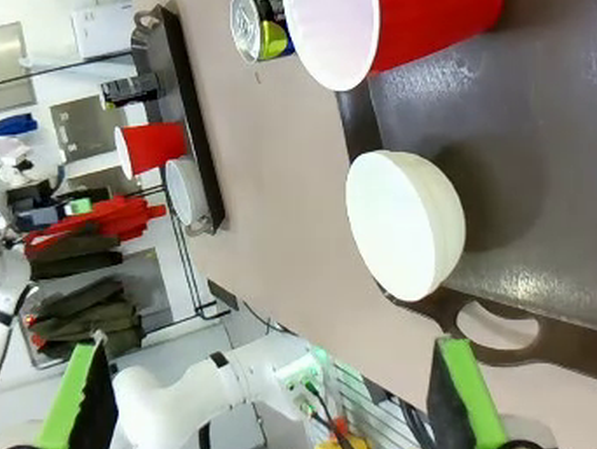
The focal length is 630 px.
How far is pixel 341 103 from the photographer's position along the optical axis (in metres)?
0.535

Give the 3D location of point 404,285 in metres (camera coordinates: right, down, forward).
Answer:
(0.078, 0.045, 0.458)

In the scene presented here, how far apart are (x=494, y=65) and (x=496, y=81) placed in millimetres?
10

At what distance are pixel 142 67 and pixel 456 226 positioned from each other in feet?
3.243

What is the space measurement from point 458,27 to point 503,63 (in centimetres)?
5.2

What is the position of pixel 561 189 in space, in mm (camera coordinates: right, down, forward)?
(162, -19, 366)

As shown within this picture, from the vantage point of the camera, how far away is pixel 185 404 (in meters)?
1.116

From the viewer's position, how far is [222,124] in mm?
910

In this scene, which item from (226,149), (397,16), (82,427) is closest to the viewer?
(82,427)

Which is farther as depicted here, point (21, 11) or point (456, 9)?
point (21, 11)

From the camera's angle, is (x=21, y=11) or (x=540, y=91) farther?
(x=21, y=11)

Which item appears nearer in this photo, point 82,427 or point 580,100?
point 82,427

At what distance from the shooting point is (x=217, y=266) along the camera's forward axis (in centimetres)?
116.2

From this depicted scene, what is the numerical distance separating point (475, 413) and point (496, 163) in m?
0.327

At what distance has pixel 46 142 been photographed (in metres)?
4.104

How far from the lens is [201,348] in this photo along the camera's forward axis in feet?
16.026

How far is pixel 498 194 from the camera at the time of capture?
420 millimetres

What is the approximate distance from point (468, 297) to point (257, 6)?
32.1 centimetres

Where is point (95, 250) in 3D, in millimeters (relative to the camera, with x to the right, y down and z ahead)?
(-1401, 192, 4216)

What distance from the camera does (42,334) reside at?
4.290 metres

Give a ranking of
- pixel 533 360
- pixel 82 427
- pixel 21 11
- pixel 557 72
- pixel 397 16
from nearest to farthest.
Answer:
1. pixel 82 427
2. pixel 397 16
3. pixel 557 72
4. pixel 533 360
5. pixel 21 11

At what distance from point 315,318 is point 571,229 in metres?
0.479

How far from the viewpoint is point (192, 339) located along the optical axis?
15.924ft
